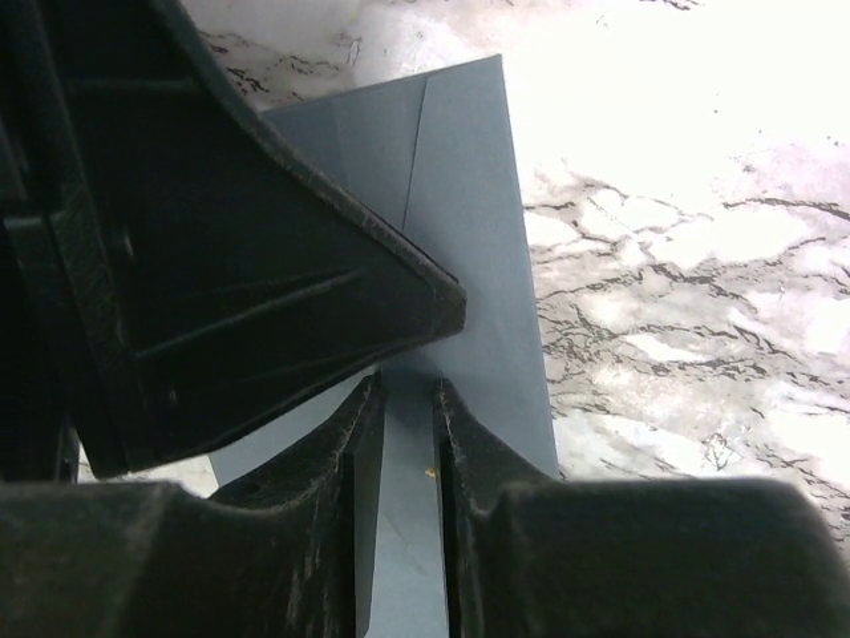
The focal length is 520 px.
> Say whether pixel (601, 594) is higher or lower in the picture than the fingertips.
Lower
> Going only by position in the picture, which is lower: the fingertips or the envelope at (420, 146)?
The fingertips
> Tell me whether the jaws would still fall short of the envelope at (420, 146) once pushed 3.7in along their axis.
No
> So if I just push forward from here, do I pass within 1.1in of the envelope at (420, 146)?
No
